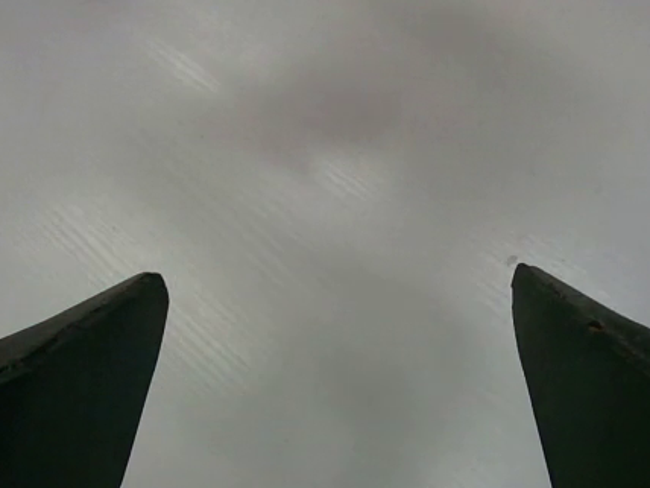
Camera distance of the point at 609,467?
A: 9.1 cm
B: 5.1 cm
A
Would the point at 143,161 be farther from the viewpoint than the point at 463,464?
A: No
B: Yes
B
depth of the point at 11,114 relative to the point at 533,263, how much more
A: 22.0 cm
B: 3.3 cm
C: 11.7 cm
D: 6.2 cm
D
